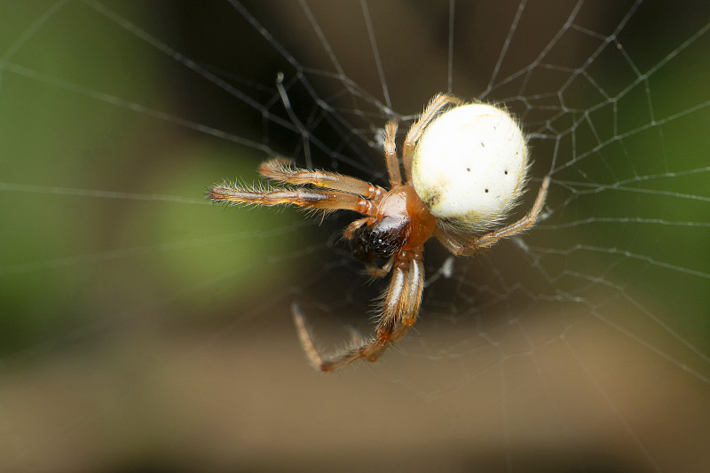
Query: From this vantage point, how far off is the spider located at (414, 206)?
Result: Around 2.7 cm.
